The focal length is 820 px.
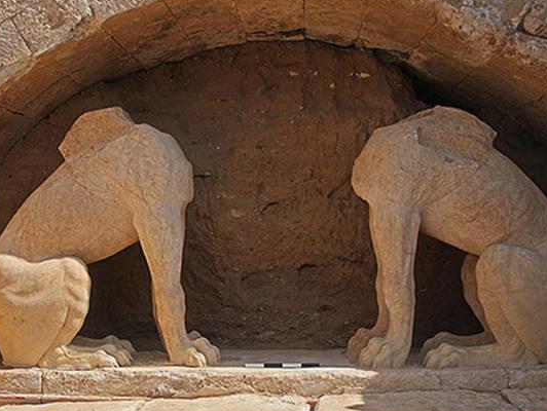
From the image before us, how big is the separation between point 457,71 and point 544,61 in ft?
1.98

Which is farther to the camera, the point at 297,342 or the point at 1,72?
the point at 297,342

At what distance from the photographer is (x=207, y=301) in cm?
451

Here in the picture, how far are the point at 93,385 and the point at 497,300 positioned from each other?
183 cm

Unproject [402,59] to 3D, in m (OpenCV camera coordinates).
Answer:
(0.69, -0.78, 4.33)

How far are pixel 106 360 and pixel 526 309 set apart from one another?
190cm

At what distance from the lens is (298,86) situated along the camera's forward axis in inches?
177

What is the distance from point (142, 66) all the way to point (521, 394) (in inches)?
100

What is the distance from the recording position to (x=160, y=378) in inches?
140

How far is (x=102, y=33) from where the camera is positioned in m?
3.79

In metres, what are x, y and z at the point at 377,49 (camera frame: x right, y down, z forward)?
(0.56, -0.84, 4.37)

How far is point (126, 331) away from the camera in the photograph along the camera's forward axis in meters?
4.55

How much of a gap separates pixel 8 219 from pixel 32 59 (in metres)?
1.10

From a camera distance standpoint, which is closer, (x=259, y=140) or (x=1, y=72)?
(x=1, y=72)

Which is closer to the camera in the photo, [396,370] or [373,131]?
[396,370]

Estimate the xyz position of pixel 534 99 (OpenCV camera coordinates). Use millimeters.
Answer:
(1298, -530, 4037)

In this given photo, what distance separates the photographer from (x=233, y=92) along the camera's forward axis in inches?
178

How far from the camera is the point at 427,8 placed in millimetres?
3688

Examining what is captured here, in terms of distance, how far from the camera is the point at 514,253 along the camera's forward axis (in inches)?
144

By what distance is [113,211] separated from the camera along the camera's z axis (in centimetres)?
378

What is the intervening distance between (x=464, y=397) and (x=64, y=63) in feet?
7.85
